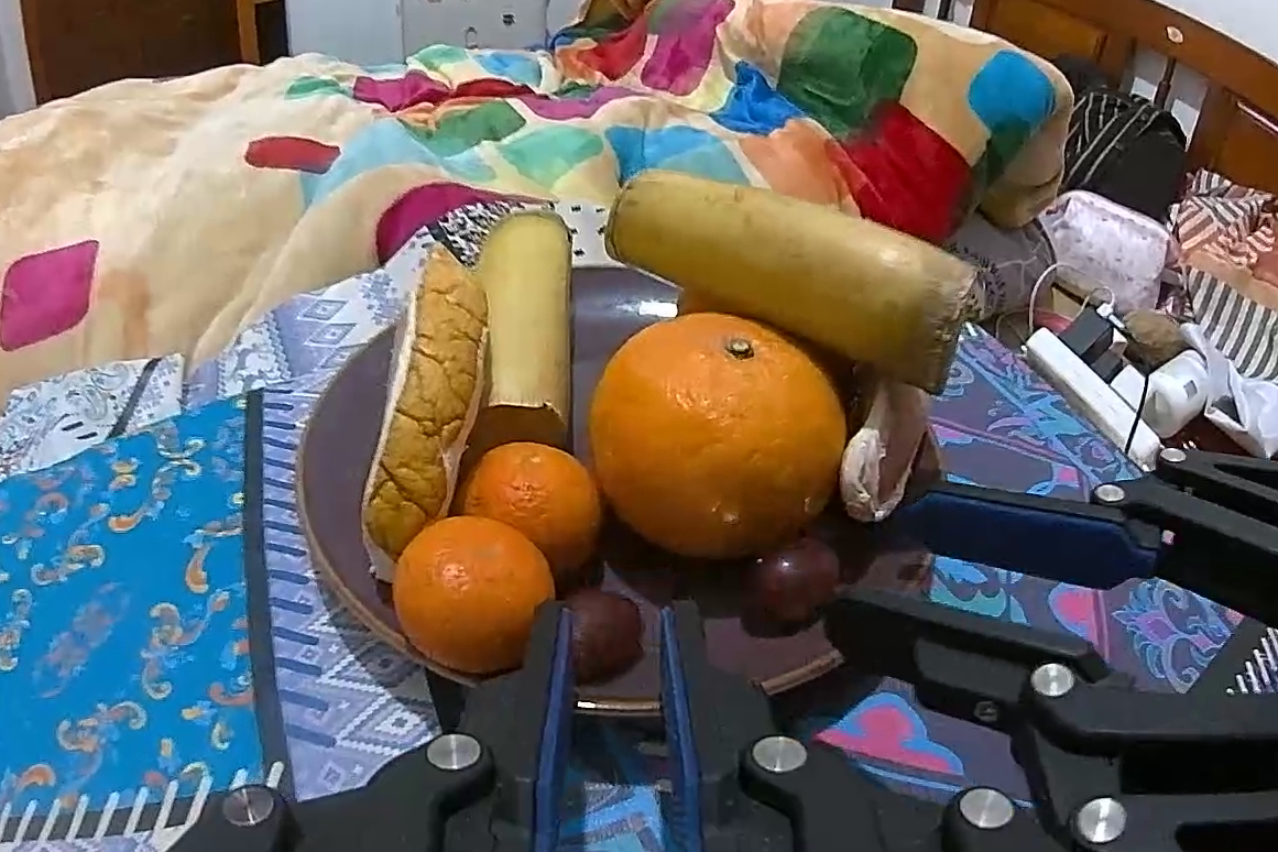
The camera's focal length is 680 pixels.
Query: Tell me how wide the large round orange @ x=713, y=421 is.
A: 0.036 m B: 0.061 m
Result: B
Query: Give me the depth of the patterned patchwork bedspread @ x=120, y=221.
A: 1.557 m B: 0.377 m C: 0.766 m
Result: B
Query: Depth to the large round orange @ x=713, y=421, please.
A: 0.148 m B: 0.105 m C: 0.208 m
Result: A
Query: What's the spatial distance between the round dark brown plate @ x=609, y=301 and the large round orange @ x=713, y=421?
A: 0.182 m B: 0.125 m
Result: B
